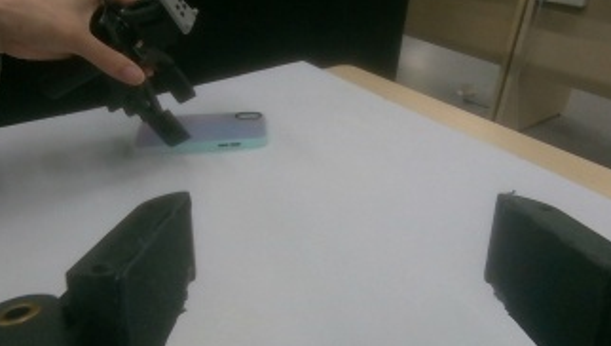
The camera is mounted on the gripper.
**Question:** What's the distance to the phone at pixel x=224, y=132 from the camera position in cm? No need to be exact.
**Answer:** 47 cm

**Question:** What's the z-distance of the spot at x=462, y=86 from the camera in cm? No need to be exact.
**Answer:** 236 cm

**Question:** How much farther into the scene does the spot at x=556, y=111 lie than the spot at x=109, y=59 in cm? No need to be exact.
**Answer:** 171 cm

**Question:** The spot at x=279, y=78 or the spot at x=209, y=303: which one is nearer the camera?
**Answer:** the spot at x=209, y=303

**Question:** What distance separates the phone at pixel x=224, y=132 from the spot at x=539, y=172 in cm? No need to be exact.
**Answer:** 33 cm

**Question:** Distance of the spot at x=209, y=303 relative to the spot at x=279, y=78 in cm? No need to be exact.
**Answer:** 42 cm

